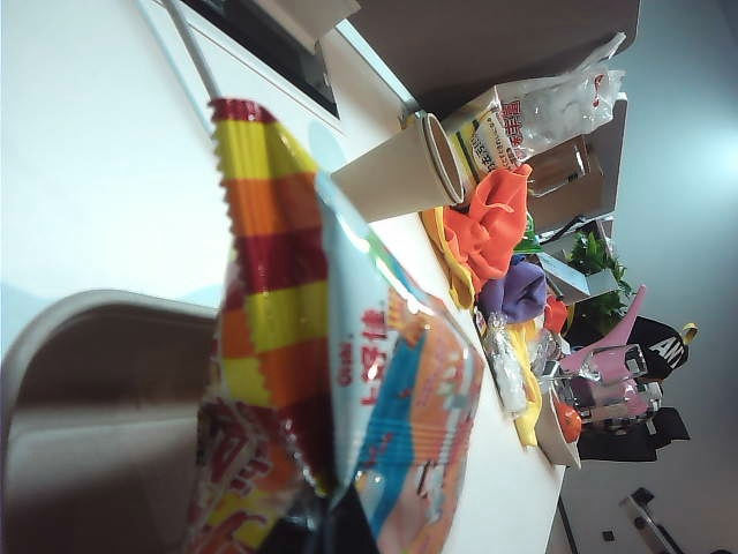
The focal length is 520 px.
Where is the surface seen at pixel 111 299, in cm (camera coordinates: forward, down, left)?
(15.3, 0.6, 7.8)

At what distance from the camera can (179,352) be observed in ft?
0.652

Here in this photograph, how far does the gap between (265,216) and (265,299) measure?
1.6 centimetres

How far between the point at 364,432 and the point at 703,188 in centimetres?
424.5

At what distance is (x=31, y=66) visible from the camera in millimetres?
215

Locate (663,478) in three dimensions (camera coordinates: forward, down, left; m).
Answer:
(3.775, 1.435, -2.044)

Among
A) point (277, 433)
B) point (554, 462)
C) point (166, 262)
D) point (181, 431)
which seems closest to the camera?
point (277, 433)

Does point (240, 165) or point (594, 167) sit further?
point (594, 167)

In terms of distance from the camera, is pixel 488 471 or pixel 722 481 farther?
pixel 722 481

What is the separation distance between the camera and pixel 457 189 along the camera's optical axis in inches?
18.22

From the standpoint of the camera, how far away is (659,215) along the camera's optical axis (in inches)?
146.81

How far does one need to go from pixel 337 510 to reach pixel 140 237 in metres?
0.196

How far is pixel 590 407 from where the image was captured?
1259 mm

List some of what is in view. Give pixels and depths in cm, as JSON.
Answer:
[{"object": "box", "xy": [81, 403], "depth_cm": 18.5}, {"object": "bag", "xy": [346, 382], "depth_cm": 9.9}]

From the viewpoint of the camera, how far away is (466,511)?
1.665ft

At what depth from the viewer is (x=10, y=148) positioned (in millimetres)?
195

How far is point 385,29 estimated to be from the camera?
610 millimetres

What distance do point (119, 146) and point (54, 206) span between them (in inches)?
2.11
